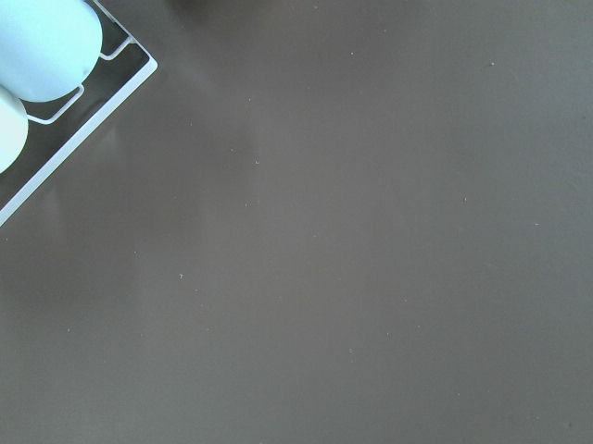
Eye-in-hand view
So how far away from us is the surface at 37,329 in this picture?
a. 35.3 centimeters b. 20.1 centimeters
a
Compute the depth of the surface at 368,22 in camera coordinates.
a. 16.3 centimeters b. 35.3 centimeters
b
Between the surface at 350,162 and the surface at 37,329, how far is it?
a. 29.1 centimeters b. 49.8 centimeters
a
